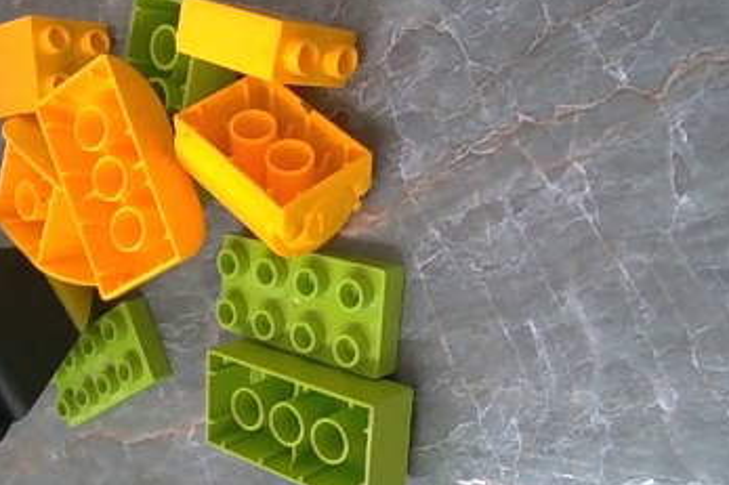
Input: Given the location of the orange lego at 276,162, what camera-frame translation (left/right, up/down, forward/back) would bring the green brick at 326,427 to it? (in cm) A rough figure will do.
Output: left: 1 centimeter, then up: 7 centimeters, then back: 1 centimeter
Input: So the gripper opens to 5 centimeters. Is the green brick at 326,427 narrow enough for it?
Output: yep
Input: Is the orange lego at 276,162 wider than a width of 1 centimeter?
Output: yep
